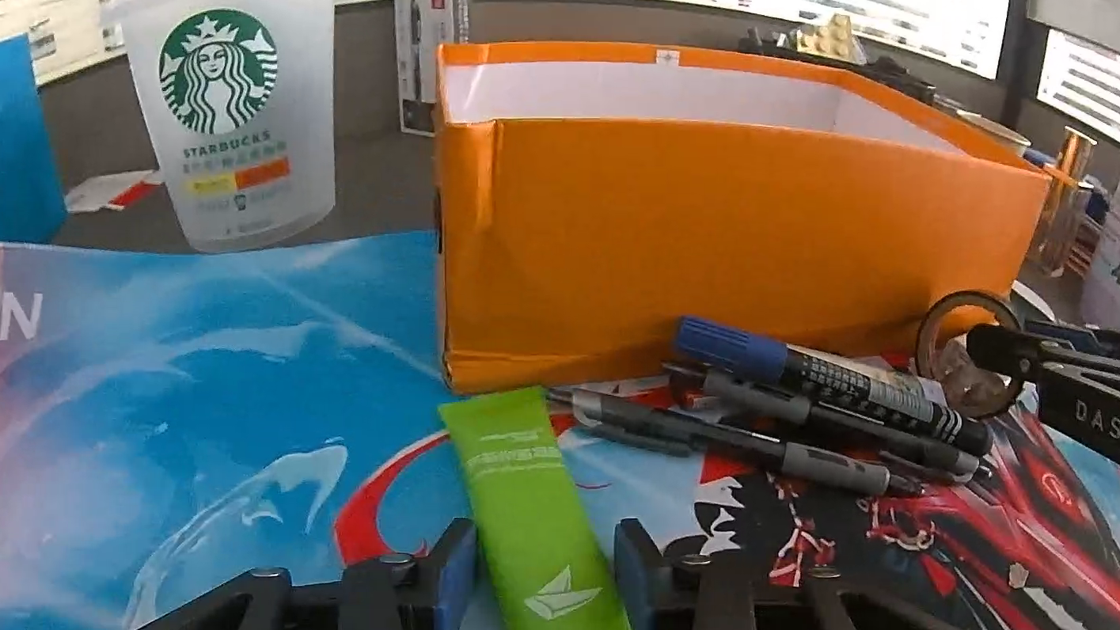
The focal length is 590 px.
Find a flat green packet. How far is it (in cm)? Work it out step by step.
Position in the image: (542, 525)
Endpoints: (487, 571), (593, 532)
Size in pixels = √((593 - 487)² + (571 - 532)²) = 113 px
True size ≈ 3.0 cm
Depth = focal length · true size / size in pixels = 590 · 3.0 / 113 = 15.7 cm
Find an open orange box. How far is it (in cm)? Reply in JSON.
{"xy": [708, 225], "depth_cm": 18.7}
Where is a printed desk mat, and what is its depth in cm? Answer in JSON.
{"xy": [154, 399], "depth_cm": 21.4}
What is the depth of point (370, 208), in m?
0.363
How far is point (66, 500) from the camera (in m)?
0.168
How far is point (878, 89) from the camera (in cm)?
31.6
